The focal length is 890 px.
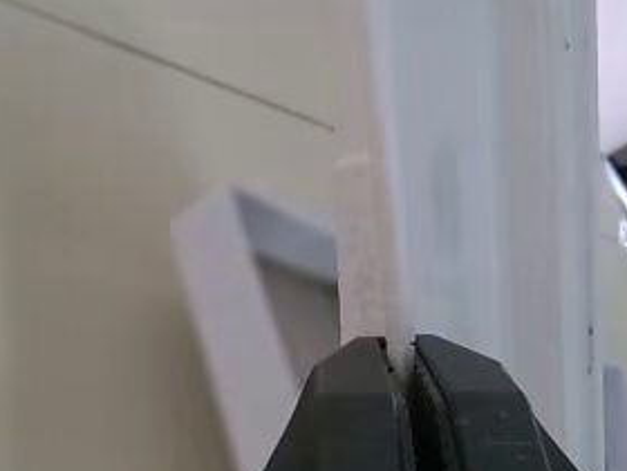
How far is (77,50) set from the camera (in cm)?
27.2

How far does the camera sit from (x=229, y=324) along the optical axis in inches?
9.47

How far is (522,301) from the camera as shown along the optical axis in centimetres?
15.2

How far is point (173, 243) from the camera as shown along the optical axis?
251 millimetres

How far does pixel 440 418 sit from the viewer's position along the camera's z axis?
0.08 metres

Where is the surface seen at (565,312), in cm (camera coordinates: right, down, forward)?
(4.5, 1.4, 15.6)

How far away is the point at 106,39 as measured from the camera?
0.29 m

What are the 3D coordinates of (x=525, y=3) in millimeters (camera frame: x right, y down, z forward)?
(36, -40, 154)

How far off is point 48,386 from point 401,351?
129mm

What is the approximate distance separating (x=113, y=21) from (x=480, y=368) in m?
0.24

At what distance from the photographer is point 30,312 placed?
8.16 inches

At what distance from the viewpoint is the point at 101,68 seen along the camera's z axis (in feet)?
0.91

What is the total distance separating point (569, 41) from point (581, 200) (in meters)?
0.03

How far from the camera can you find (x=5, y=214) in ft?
0.71

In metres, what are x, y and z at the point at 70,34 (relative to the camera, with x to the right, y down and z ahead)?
(-0.074, -0.061, 0.274)
